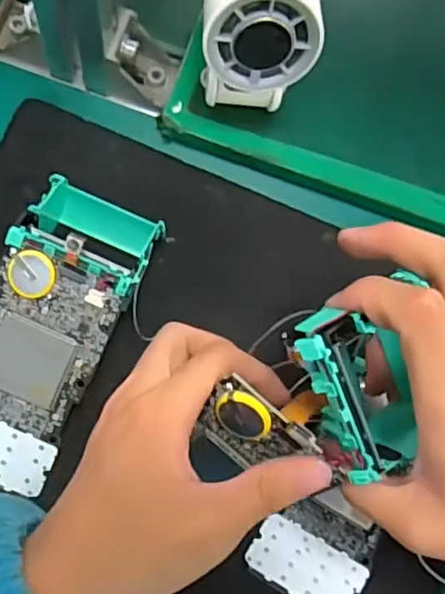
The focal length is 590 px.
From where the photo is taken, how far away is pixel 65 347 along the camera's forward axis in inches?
12.30

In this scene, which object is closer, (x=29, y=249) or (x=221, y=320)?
(x=29, y=249)

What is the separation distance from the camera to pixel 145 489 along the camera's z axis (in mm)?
220

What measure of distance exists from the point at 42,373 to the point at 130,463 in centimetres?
11.1

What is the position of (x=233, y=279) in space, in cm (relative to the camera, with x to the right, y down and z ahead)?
(0.7, -1.1, 39.5)

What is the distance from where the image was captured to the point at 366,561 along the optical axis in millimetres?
329

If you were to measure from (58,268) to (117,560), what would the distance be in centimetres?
15.7

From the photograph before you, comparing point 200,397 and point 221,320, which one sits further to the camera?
point 221,320

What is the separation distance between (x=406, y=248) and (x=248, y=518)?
12.0 centimetres

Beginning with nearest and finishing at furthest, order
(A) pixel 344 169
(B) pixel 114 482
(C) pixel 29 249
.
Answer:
(B) pixel 114 482 < (C) pixel 29 249 < (A) pixel 344 169

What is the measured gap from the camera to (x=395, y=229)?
23.6cm

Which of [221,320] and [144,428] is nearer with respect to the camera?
[144,428]

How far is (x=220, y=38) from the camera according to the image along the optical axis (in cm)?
31.7

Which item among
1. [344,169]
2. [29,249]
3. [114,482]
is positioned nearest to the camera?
[114,482]

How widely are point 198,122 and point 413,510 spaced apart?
26.3 centimetres

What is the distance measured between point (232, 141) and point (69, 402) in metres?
0.19

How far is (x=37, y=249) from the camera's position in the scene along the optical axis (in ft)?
1.01

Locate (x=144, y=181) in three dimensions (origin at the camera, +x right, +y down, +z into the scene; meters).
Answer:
(-0.050, -0.072, 0.383)

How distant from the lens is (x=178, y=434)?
0.751 feet

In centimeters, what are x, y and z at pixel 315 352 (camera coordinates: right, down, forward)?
(3.4, 2.0, 21.7)

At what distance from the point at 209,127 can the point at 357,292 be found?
0.20m

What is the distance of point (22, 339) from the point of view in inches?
12.33

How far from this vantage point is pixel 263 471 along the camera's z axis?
0.748 ft
